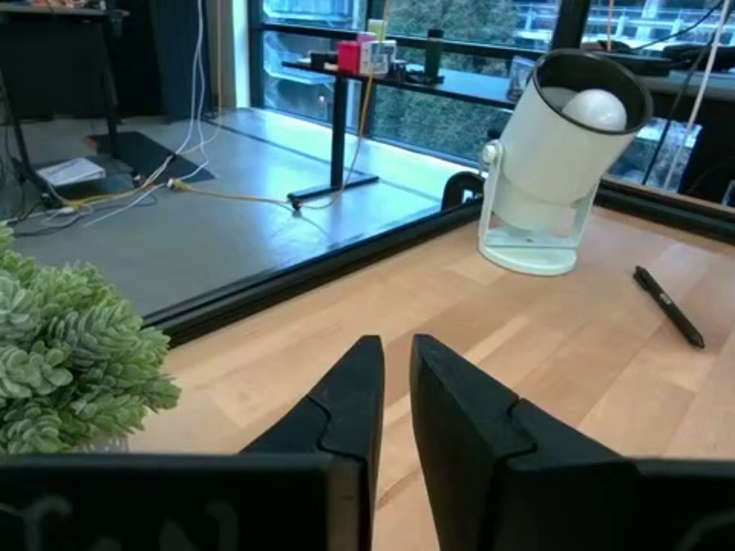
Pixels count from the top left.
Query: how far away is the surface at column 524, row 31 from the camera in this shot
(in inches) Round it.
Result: 121 in
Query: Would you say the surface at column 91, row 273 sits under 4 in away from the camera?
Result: nope
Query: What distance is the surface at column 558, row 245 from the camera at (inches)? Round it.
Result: 22 in
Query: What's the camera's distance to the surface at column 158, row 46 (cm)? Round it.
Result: 402 cm
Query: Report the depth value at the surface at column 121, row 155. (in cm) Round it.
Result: 351 cm
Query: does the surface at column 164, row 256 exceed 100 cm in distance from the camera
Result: yep
